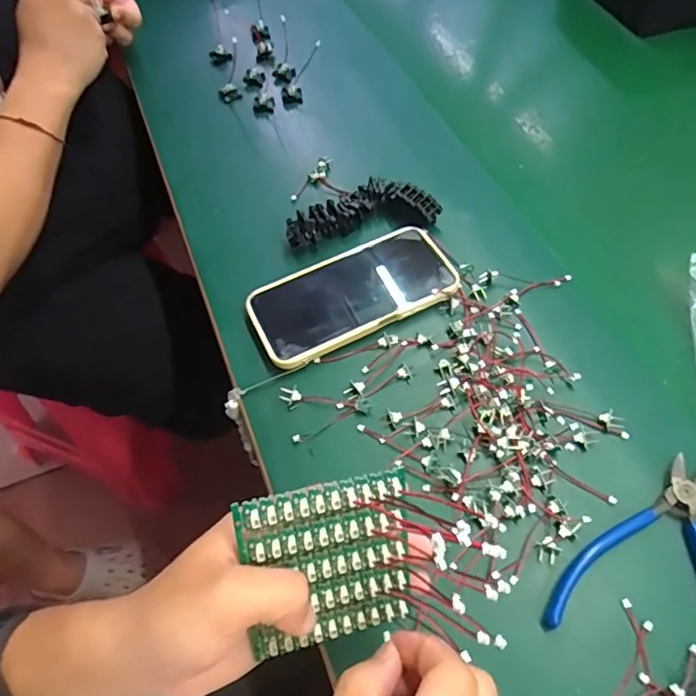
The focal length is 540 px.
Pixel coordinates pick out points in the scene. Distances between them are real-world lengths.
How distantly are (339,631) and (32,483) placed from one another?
1.13 meters

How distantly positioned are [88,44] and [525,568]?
62.1cm

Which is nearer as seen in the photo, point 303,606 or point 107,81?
point 303,606

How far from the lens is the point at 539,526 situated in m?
0.35

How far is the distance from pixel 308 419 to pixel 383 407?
0.187 feet

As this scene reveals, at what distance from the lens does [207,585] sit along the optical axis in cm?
23.1

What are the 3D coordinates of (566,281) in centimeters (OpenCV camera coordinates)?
(18.9, -5.7, 46.5)

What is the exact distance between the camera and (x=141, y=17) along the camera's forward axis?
2.151 ft

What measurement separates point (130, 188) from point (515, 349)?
1.508ft

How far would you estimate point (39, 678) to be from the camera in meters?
0.25

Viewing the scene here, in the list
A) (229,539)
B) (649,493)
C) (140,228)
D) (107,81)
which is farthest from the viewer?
(140,228)

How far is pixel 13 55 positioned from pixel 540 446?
596mm

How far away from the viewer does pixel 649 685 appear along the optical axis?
1.000 ft

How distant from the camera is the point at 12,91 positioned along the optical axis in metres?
0.52

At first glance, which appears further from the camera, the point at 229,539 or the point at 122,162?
the point at 122,162

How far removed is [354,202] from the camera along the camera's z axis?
19.54 inches

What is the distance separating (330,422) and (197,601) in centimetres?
19.2

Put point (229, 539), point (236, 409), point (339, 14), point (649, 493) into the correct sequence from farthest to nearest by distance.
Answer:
point (339, 14), point (236, 409), point (649, 493), point (229, 539)

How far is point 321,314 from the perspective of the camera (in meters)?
0.44

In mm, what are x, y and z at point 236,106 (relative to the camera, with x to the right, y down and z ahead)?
(-130, -280, 626)

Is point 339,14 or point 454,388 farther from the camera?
point 339,14

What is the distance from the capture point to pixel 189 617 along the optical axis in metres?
0.23

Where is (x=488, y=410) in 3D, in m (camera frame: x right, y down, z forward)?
(0.102, 0.045, 0.391)
